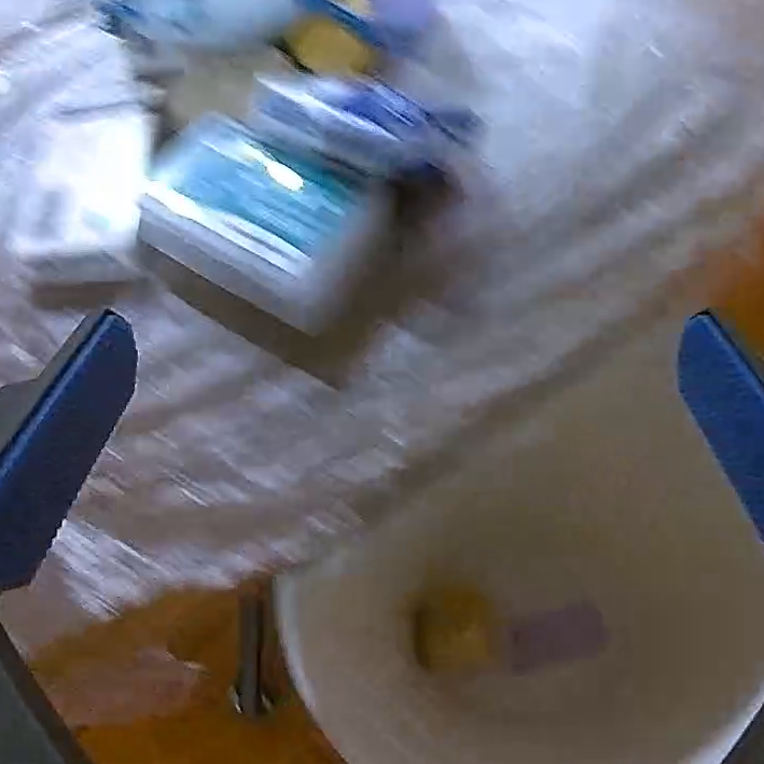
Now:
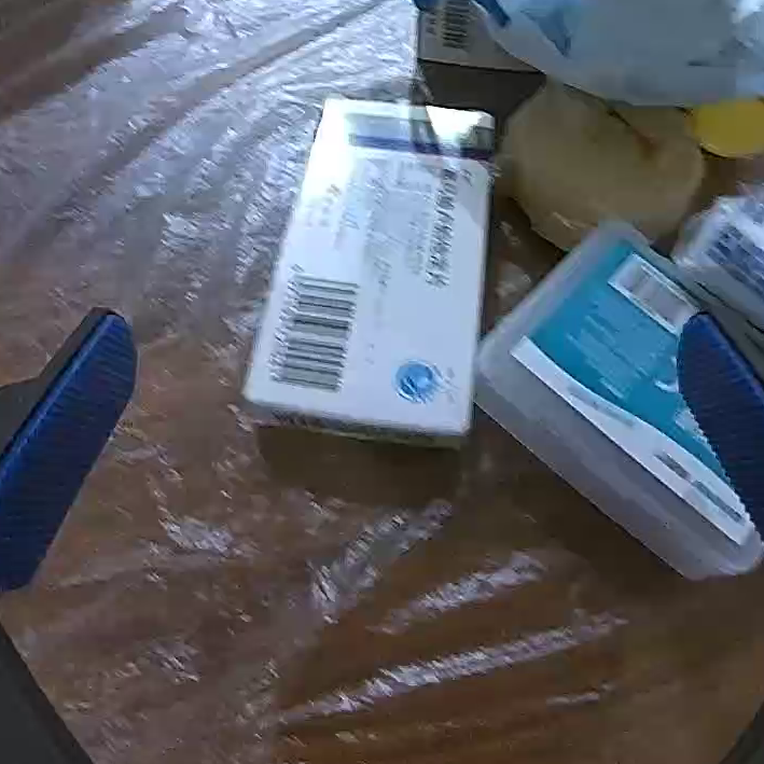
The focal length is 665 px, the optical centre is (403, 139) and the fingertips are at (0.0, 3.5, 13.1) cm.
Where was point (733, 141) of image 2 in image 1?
[328, 57]
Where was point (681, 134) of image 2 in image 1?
[274, 60]
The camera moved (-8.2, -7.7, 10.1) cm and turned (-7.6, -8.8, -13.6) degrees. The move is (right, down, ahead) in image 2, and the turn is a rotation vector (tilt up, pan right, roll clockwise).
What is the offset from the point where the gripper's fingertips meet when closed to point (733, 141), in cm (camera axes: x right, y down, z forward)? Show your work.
Match in image 1: (328, 57)
Lens distortion: too large to triangulate
Depth by eye: about 20.6 cm
Right of the camera: about 11.2 cm
Down from the camera: about 0.1 cm
From the fingertips = (right, down, depth) - fingertips = (11.2, 0.1, 20.6) - (0.0, 3.5, 13.1) = (11.2, -3.4, 7.5) cm
Is that point where the fingertips would close? no
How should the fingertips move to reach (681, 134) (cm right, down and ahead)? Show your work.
Match in image 1: (274, 60)
Lens distortion: too large to triangulate
Depth by eye: about 18.3 cm
Right of the camera: about 8.1 cm
Down from the camera: about -0.2 cm
From the fingertips = (right, down, depth) - fingertips = (8.1, -0.2, 18.3) - (0.0, 3.5, 13.1) = (8.1, -3.7, 5.2) cm
Is that point where the fingertips would close? no
